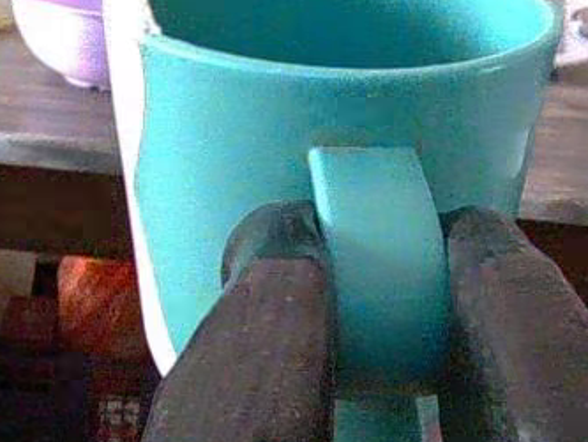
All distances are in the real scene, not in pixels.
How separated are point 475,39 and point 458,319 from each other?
92mm

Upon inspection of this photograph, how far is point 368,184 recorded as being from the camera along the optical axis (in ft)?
0.286

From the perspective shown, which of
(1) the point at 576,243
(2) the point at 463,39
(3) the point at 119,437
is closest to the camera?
(2) the point at 463,39

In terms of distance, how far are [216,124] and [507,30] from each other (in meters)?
0.073

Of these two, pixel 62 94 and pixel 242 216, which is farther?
pixel 62 94

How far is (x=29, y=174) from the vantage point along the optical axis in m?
0.435

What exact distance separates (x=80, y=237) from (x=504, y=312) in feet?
1.389

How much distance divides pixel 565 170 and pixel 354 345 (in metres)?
0.484

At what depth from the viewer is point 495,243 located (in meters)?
0.080

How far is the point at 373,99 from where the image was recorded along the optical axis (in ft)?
0.290

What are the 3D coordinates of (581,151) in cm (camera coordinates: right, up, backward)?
(23.4, 5.7, -57.6)

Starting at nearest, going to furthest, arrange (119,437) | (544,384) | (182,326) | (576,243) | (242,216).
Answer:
(544,384) → (242,216) → (182,326) → (576,243) → (119,437)

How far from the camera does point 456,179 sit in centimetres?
10.2

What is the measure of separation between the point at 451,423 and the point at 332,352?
1.7 centimetres

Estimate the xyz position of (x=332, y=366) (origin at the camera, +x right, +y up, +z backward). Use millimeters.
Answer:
(4, -14, -68)

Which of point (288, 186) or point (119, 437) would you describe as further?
point (119, 437)

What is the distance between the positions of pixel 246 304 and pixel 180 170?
4.2 centimetres

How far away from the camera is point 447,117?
0.093 metres

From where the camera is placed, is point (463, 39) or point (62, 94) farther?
point (62, 94)

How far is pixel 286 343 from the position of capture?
6.6cm

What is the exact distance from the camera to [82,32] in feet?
1.569

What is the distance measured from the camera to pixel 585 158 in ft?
1.826

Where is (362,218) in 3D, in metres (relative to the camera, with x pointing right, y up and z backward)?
(0.008, 0.000, -0.084)
